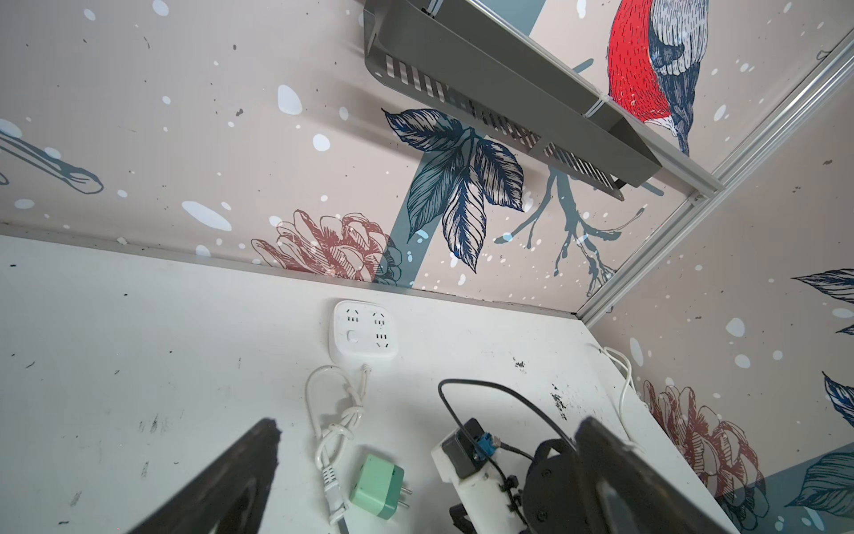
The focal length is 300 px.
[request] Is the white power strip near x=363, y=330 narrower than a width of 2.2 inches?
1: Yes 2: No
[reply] 2
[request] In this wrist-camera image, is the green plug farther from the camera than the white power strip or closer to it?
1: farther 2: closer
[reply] 2
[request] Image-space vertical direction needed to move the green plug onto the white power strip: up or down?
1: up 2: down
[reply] 1
